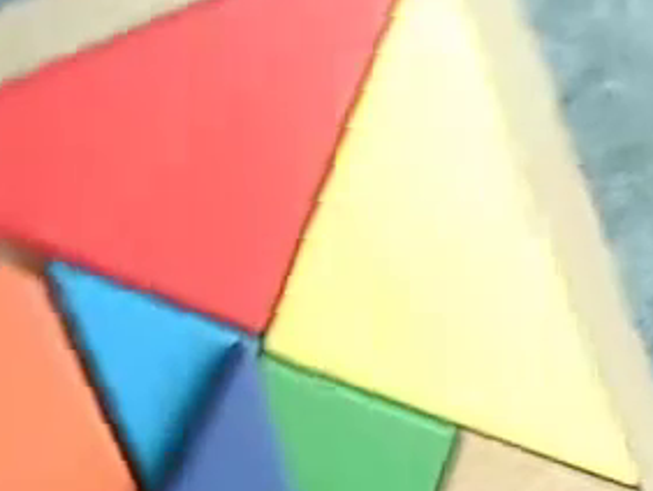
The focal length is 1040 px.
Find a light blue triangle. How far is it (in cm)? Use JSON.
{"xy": [153, 355], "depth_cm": 15.8}
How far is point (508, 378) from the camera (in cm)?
16.9
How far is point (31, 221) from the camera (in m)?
0.153
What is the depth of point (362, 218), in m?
0.162
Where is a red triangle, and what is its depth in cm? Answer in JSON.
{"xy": [158, 158], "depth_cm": 15.6}
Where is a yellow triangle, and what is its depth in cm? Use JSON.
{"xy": [427, 297], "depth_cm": 16.6}
